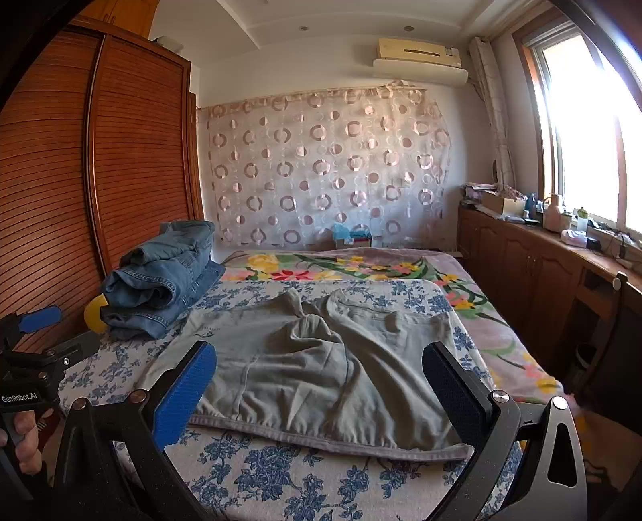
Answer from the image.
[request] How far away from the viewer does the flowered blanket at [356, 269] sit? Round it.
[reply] That's 1.3 meters.
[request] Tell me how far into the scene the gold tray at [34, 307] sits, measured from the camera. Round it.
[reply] I don't see any gold tray in this image.
